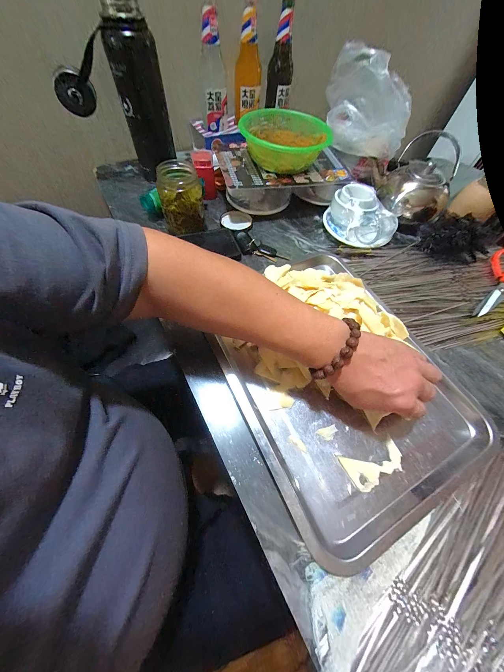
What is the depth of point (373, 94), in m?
0.488
